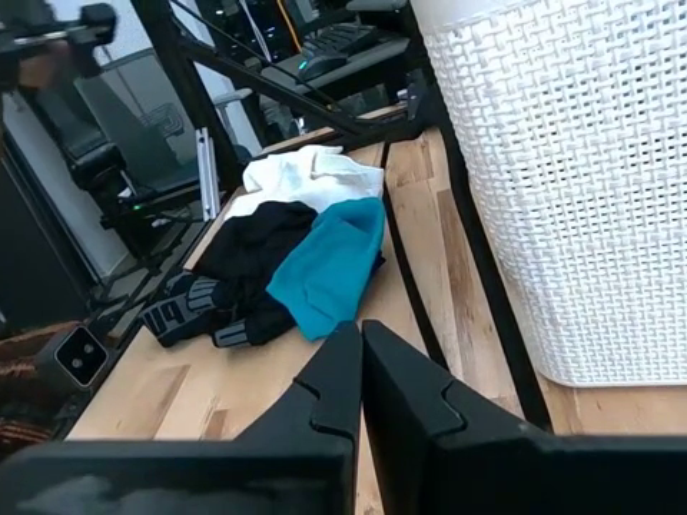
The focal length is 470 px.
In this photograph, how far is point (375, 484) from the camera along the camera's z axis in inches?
9.79

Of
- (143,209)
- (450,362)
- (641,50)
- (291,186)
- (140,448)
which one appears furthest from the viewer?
(143,209)

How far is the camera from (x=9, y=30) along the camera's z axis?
1.416 feet

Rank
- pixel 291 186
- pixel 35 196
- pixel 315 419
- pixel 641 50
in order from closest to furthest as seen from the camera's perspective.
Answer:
pixel 315 419 → pixel 641 50 → pixel 291 186 → pixel 35 196

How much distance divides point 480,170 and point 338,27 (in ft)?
3.71

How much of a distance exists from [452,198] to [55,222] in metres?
2.37

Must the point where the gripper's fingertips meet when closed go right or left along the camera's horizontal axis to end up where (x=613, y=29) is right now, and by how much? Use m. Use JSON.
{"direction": "right", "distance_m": 0.076}

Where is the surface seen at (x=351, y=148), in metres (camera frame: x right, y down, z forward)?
(0.011, -0.166, 0.707)

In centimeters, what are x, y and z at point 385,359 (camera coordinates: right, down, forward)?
(0.7, 1.8, 8.2)

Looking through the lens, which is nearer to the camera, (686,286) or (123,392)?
(686,286)

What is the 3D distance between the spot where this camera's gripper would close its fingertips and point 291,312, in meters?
0.27

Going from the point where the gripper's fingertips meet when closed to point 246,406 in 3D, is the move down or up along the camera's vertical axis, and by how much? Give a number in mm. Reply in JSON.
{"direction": "down", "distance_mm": 88}

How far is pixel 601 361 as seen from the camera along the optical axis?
0.752 feet

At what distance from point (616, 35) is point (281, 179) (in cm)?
46.1

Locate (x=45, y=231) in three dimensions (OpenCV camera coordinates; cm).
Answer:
(-144.3, -12.8, 215.4)

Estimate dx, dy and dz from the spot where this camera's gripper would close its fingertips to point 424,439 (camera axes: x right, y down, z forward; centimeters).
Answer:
(0.6, 0.5, -4.9)

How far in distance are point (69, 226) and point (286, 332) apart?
8.025 feet

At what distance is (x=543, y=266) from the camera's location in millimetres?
203

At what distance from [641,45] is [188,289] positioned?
363mm

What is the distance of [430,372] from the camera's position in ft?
0.25

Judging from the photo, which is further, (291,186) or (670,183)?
(291,186)

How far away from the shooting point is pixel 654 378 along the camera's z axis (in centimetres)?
23.0

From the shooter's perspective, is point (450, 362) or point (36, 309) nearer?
point (450, 362)

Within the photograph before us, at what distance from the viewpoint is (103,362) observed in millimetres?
417

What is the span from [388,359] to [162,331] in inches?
14.90

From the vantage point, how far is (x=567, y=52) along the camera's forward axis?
14.9cm

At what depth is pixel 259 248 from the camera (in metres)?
0.42
